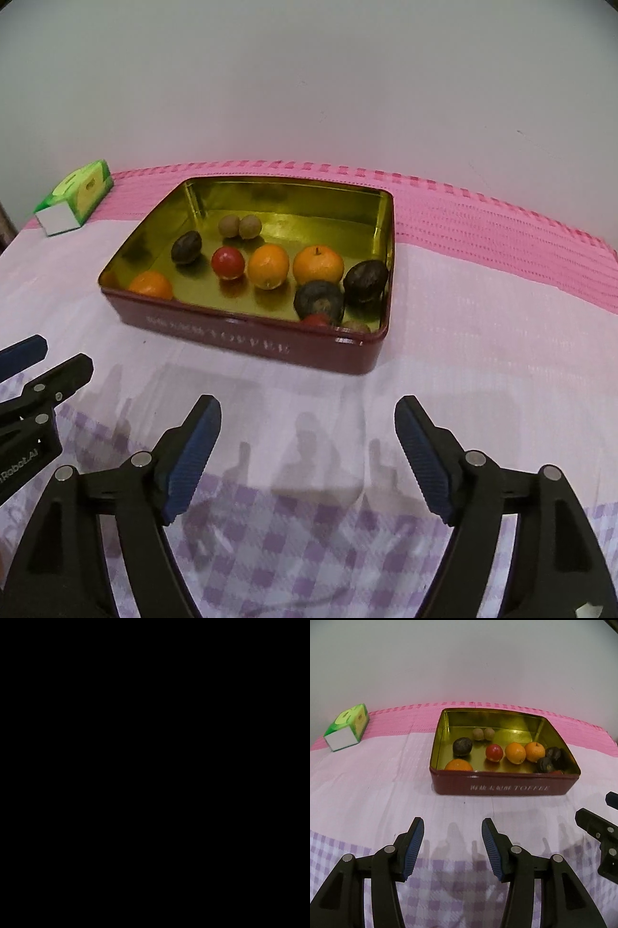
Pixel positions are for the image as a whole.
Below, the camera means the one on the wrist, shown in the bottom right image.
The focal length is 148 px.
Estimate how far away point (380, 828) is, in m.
0.179
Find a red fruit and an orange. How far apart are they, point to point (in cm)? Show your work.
Red fruit: pixel (494, 752), depth ≈ 22.6 cm
Orange: pixel (459, 765), depth ≈ 20.0 cm
Difference across the image ≈ 6.3 cm
Depth difference = 22.6 - 20.0 = 2.6 cm
Distance = √(difference across the image² + depth difference²) = √(6.3² + 2.6²) = 6.8 cm
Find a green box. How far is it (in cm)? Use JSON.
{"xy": [347, 728], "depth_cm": 26.6}
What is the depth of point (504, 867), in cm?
6.4
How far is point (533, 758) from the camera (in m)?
0.226
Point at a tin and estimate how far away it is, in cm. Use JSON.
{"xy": [499, 785], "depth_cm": 18.6}
